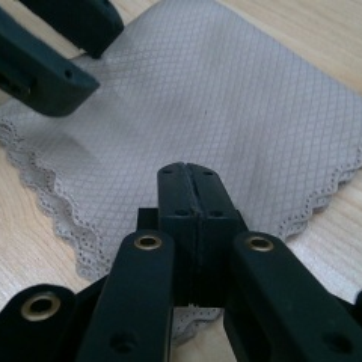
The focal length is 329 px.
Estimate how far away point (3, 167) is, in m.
0.137
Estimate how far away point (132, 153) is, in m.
0.135
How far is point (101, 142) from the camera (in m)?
0.139
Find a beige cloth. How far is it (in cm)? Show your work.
Pixel: (216, 98)
Edge pixels: (54, 231), (309, 65)
Size in pixels = √((309 − 54)² + (231 − 65)²) = 304 px
Actual size ≈ 13.0 cm
Distance = focal length × actual size / size in pixels = 329 × 13.0 / 304 = 14.1 cm
